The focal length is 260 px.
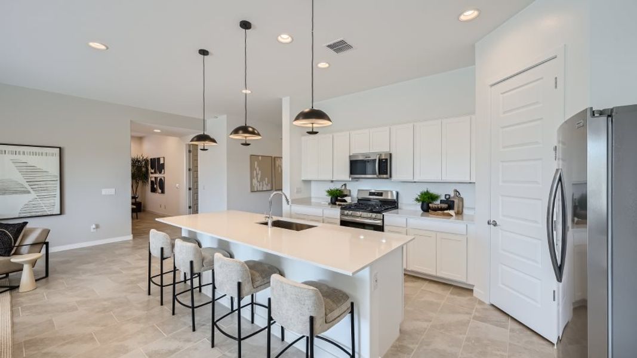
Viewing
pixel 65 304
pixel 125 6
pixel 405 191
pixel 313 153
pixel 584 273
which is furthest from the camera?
pixel 313 153

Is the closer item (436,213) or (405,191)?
(436,213)

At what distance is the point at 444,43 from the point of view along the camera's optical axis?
10.00 feet

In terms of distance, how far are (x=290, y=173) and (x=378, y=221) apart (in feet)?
6.72

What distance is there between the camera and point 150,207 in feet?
32.0

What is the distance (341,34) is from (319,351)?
3073mm

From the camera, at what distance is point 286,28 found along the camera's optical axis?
108 inches

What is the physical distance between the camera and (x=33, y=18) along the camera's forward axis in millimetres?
2568

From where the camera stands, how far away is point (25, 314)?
2.74 meters

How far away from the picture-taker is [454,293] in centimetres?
322

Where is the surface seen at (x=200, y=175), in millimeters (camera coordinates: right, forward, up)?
(-3348, 7426, 93)

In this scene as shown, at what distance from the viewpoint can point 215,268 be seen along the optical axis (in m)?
2.15

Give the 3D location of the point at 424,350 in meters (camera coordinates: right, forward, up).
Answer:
(0.88, 2.17, -1.43)

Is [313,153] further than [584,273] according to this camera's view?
Yes

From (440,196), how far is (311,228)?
2.29 meters

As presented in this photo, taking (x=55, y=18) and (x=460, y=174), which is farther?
(x=460, y=174)

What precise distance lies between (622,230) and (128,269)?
5.28 meters

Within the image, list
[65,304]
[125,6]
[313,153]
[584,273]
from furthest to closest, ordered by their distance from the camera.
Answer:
[313,153]
[65,304]
[125,6]
[584,273]

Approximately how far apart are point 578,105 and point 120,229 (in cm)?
753

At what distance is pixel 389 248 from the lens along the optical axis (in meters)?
2.00

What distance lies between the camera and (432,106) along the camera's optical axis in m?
4.05

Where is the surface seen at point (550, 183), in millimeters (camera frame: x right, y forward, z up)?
(1975, 2219, -38)

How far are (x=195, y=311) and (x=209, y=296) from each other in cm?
28
